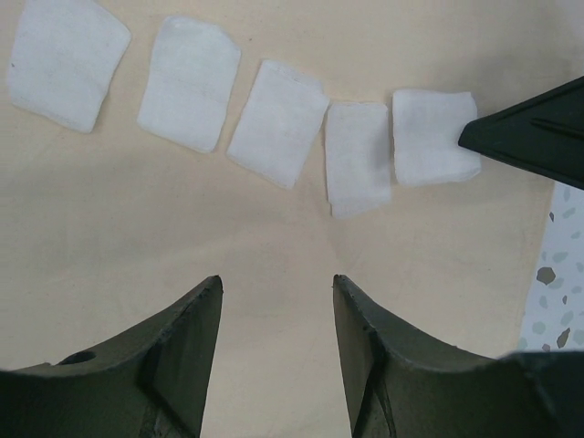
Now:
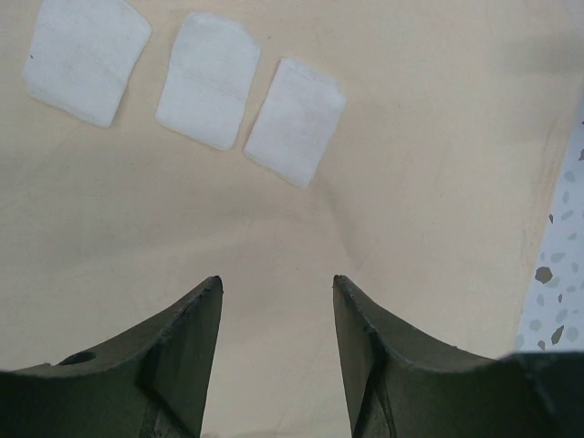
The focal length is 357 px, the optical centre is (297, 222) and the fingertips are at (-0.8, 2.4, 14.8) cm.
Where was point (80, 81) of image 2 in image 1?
[61, 88]
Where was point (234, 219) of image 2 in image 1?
[219, 222]
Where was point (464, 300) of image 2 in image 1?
[462, 302]
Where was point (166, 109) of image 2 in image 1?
[147, 113]
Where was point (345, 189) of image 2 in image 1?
[331, 190]
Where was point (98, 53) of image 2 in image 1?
[78, 60]
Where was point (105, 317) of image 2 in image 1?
[91, 320]
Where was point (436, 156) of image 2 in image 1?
[426, 155]
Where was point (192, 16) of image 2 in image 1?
[169, 21]
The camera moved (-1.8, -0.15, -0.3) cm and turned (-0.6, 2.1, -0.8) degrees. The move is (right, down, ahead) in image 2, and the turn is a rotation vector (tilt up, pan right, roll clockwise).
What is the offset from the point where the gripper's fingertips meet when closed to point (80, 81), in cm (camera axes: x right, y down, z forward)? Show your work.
Match in image 1: (61, 88)
Lens distortion: small
Without the rotation = (61, 88) rotated by (0.6, -2.1, 0.8) degrees = (43, 77)
Parallax in x = 43 − 80 = -37 px
Pixels from centre = 43 − 297 = -254 px
Depth = (focal length × move right − pixels from centre × move ahead) ÷ parallax = (357 × (-1.8) − (-254) × (-0.3)) ÷ (-37) = (-642.6 − 76.2) ÷ (-37) = -718.8 ÷ (-37) = 19.4 cm
Right of the camera ≈ -12.0 cm
Down from the camera ≈ -7.7 cm
From the fingertips = (right, down, depth) − fingertips = (-12.0, -7.7, 19.4) − (-0.8, 2.4, 14.8) = (-11.2, -10.1, 4.6) cm
Between the fingers? no
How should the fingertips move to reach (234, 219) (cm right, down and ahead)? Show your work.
Match in image 1: (219, 222)
Lens distortion: small
Without the rotation = (219, 222) rotated by (0.6, -2.1, 0.8) degrees = (205, 217)
Parallax in x = 205 − 234 = -29 px
Pixels from centre = 205 − 297 = -92 px
Depth = (focal length × move right − pixels from centre × move ahead) ÷ parallax = (357 × (-1.8) − (-92) × (-0.3)) ÷ (-29) = (-642.6 − 27.6) ÷ (-29) = -670.2 ÷ (-29) = 23.1 cm
Right of the camera = (x − centre x) × depth ÷ focal length = (234 − 297) × 23.1 ÷ 357 = -4.1 cm
Down from the camera = (y − centre y) × depth ÷ focal length = (219 − 222) × 23.1 ÷ 357 = -0.2 cm
From the fingertips = (right, down, depth) − fingertips = (-4.1, -0.2, 23.1) − (-0.8, 2.4, 14.8) = (-3.3, -2.6, 8.3) cm
Between the fingers? no
